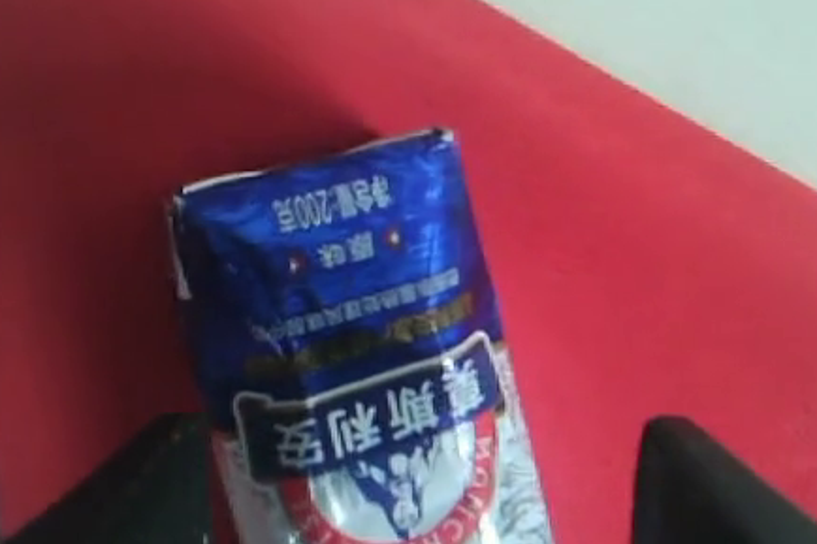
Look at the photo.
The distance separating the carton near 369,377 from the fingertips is 21 millimeters.
